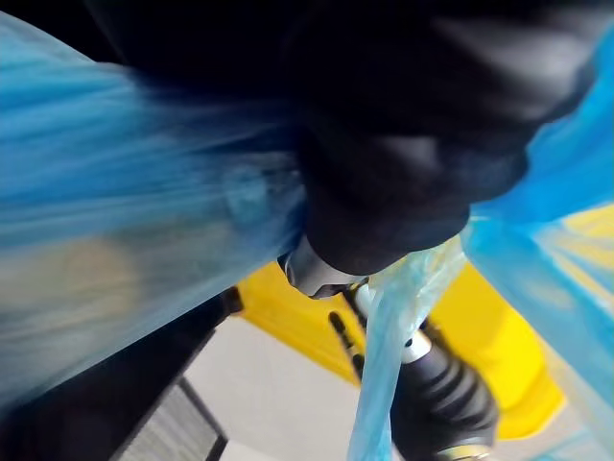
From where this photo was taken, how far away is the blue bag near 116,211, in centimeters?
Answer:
11.1 centimeters
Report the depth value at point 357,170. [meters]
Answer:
0.063 meters
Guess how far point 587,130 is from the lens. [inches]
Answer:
4.6 inches
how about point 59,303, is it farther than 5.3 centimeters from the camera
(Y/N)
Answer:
Y
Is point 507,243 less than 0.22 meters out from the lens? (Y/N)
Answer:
Y
